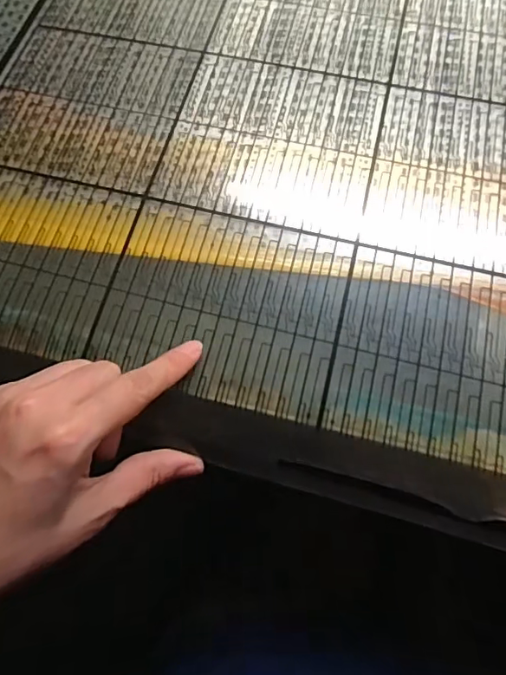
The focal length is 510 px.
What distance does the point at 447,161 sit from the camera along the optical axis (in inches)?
11.91

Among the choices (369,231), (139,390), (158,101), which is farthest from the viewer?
(158,101)

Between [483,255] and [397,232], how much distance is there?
0.051 m

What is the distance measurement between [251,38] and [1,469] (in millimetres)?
306

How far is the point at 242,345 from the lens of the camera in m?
0.293

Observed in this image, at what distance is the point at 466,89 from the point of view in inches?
12.31

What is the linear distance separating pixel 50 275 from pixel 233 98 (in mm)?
165

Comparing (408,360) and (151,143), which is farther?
(151,143)

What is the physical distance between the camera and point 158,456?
0.289 m

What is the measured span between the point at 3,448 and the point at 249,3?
13.09 inches

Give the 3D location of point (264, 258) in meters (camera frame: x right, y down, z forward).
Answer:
(0.007, -0.050, 0.298)

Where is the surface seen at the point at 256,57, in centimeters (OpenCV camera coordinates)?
(0.2, -20.3, 33.0)

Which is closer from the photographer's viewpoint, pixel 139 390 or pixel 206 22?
pixel 139 390

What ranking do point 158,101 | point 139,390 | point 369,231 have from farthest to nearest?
point 158,101, point 369,231, point 139,390

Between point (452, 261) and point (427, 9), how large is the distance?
203 mm

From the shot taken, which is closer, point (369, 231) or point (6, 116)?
point (369, 231)

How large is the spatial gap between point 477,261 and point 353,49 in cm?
17.6

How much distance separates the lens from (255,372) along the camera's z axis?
291 millimetres

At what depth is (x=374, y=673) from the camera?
0.466m

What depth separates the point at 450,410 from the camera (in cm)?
27.8

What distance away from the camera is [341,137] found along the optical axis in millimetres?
310

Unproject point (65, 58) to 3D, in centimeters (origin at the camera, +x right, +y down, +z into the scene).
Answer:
(-13.9, -20.8, 34.4)

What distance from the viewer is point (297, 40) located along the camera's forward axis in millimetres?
330
